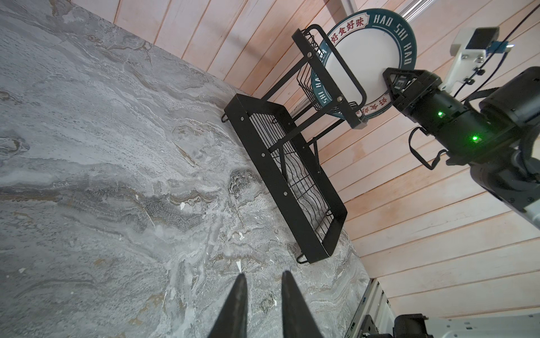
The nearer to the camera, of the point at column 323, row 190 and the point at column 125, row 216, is the point at column 125, row 216.
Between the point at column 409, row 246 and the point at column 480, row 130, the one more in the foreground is the point at column 480, row 130.
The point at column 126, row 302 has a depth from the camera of 20.0 centimeters.
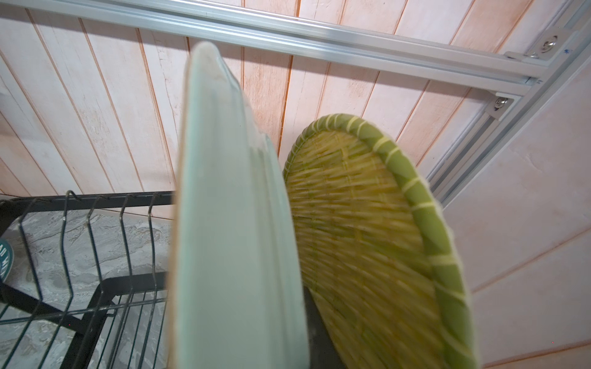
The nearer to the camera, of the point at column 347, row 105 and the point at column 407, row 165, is the point at column 407, row 165.
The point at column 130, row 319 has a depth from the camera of 32.9 centimeters.
